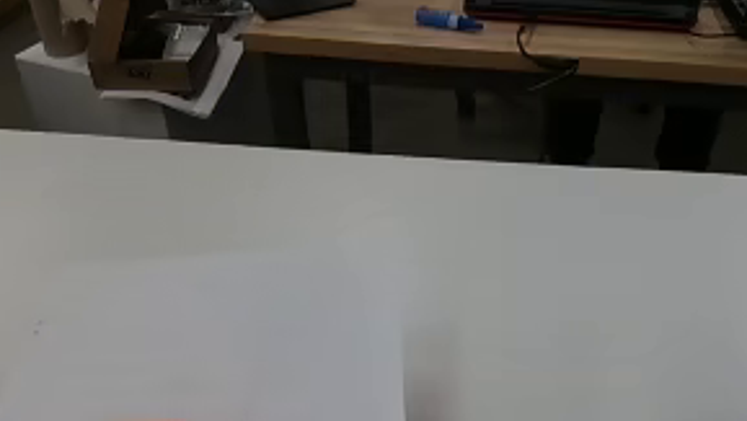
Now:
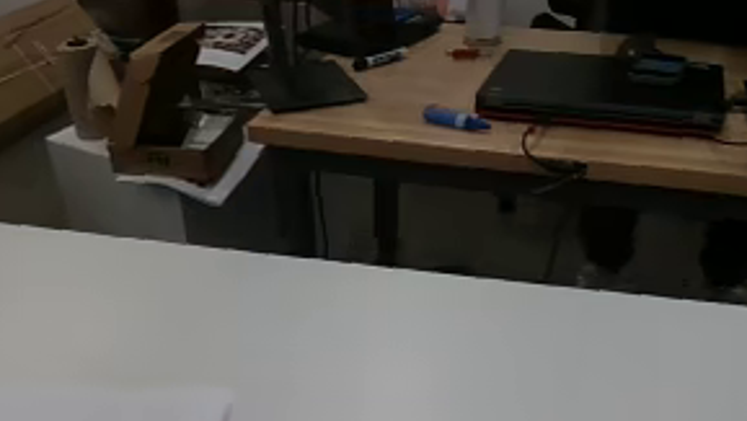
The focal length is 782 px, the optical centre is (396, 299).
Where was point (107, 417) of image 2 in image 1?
[286, 278]
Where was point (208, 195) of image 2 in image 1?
[194, 107]
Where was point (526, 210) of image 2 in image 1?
[485, 114]
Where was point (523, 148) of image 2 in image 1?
[519, 46]
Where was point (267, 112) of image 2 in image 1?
[260, 19]
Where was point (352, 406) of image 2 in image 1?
[441, 274]
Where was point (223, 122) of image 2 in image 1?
[200, 33]
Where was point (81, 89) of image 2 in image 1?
[51, 3]
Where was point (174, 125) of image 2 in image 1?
[151, 37]
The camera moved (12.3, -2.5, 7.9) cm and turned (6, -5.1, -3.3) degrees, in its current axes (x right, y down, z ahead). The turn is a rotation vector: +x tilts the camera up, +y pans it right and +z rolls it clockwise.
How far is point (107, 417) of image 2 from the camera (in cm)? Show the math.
Same point in image 1: (286, 278)
Lens distortion: small
With the camera's turn undone = (286, 278) rotated by (-6, 5.1, 3.3) degrees = (355, 356)
Parallax in x = 355 − 107 = 248 px
Pixels from centre = 355 − 396 = -41 px
Depth = (focal length × move right − pixels from centre × move ahead) / parallax = (782 × 12.3 − (-41) × 7.9) / 248 = (9618.6 − (-323.9)) / 248 = 9942.5 / 248 = 40.1 cm
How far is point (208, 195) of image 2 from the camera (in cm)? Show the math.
Same point in image 1: (194, 107)
Lens distortion: small
With the camera's turn undone = (194, 107) rotated by (-6, 5.1, 3.3) degrees = (279, 186)
Parallax in x = 279 − 208 = 71 px
Pixels from centre = 279 − 396 = -117 px
Depth = (focal length × move right − pixels from centre × move ahead) / parallax = (782 × 12.3 − (-117) × 7.9) / 71 = (9618.6 − (-924.3)) / 71 = 10542.9 / 71 = 148.5 cm
